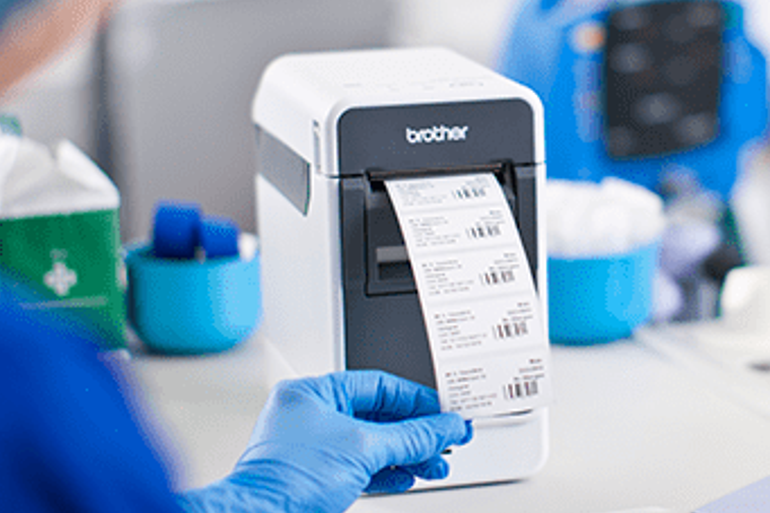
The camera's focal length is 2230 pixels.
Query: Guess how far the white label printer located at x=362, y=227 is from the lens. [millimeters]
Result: 970
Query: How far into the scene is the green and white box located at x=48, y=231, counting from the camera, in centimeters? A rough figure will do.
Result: 112
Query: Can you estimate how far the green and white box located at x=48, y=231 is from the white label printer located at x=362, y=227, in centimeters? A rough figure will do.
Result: 22
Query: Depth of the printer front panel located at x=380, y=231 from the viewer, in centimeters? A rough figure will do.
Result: 97
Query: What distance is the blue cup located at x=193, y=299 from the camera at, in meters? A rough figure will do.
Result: 1.16
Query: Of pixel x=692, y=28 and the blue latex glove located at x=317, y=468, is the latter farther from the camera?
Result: no
